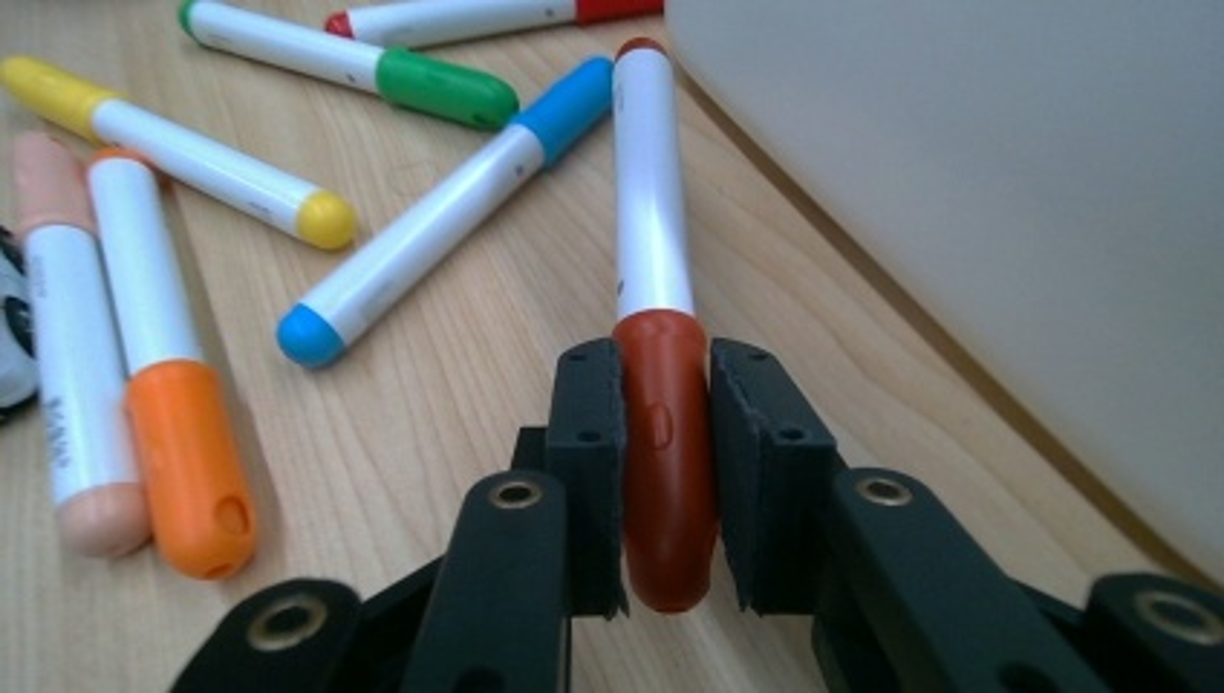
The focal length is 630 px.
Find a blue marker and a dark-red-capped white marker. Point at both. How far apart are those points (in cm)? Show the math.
Blue marker: pixel (350, 298), depth ≈ 14.7 cm
Dark-red-capped white marker: pixel (659, 336), depth ≈ 10.8 cm
Difference in the image plane ≈ 7.0 cm
Depth difference = 14.7 - 10.8 = 3.9 cm
Straight-line distance = √(difference in the image plane² + depth difference²) = √(7.0² + 3.9²) = 8.0 cm
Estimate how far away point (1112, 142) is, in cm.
10.0
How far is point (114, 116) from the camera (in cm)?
17.9
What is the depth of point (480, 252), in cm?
17.3
